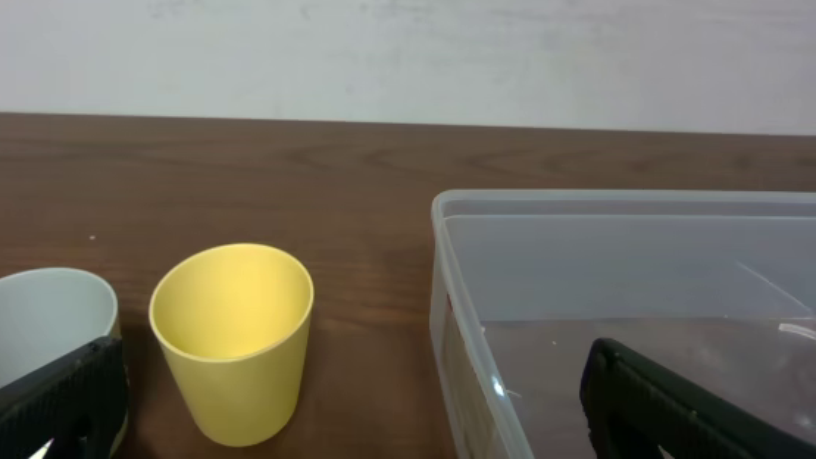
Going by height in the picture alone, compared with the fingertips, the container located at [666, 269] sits higher.
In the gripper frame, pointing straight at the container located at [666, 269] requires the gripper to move down.
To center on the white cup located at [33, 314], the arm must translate left.
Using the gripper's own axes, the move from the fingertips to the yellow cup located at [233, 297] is 62 mm left, 91 mm down and 136 mm forward.
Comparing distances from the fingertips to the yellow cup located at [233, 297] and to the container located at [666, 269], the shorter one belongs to the yellow cup.
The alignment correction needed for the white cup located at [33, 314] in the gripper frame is 158 mm left and 86 mm down.
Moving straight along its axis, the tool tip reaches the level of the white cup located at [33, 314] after 115 mm.
